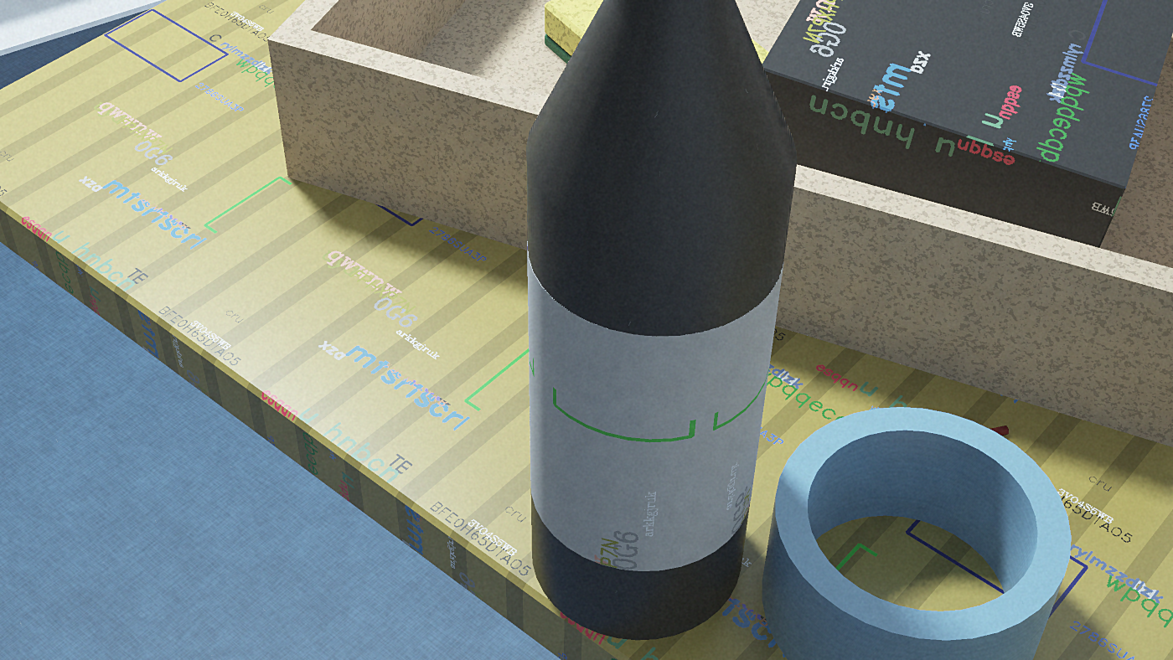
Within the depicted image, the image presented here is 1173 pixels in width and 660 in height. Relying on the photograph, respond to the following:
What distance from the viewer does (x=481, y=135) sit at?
2.189 feet

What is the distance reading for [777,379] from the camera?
2.134 feet

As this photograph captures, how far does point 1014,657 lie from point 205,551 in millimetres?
1336

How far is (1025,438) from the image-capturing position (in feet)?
2.070

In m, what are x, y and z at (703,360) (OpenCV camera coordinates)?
(0.033, 0.009, 0.467)

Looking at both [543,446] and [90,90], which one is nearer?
[543,446]

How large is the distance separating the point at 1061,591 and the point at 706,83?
10.43 inches

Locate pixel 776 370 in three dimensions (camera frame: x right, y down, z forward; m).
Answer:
(0.076, 0.016, 0.654)

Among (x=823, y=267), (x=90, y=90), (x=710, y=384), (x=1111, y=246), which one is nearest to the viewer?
(x=710, y=384)

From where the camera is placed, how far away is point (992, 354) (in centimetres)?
63.5

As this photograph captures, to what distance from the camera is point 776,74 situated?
0.678 meters

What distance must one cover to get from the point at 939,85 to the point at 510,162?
182 millimetres

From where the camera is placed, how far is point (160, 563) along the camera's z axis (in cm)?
173.1

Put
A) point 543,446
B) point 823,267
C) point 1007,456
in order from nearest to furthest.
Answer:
point 543,446
point 1007,456
point 823,267

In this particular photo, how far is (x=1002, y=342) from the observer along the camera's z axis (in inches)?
24.74

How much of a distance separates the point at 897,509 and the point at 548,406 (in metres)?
0.165

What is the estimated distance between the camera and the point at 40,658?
5.400 feet

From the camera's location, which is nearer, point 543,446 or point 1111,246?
point 543,446

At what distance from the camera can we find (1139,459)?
2.048 feet

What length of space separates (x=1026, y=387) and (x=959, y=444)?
0.279ft

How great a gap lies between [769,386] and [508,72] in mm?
230

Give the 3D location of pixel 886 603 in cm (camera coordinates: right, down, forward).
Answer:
(9.5, 8.7, 51.7)
